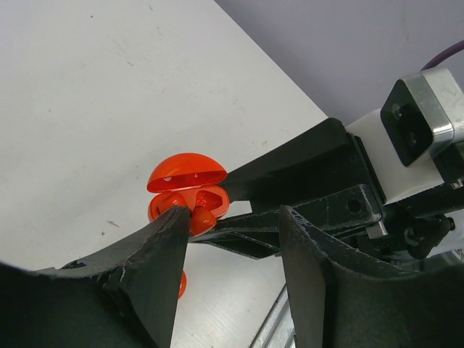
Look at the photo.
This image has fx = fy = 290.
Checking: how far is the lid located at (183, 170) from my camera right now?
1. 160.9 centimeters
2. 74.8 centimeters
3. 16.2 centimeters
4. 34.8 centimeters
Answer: 3.
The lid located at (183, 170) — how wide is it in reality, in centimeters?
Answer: 2.0 centimeters
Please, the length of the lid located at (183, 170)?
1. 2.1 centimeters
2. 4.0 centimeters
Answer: 2.
